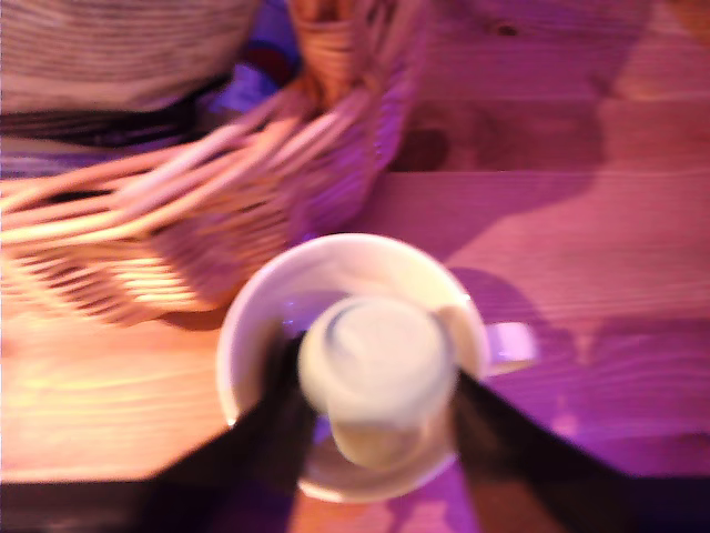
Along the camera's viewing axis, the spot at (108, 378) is 22.7 centimeters out.
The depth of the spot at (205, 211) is 13.8 centimeters.
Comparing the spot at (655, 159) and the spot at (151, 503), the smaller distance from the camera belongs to the spot at (151, 503).
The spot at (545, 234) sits 26.8 centimeters from the camera.
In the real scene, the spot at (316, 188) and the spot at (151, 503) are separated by 12.3 centimeters, point to point.
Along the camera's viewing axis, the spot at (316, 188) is 16.8 centimeters out.
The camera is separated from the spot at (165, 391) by 22.7 centimeters.
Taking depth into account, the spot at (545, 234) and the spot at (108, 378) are 22.6 centimeters apart.
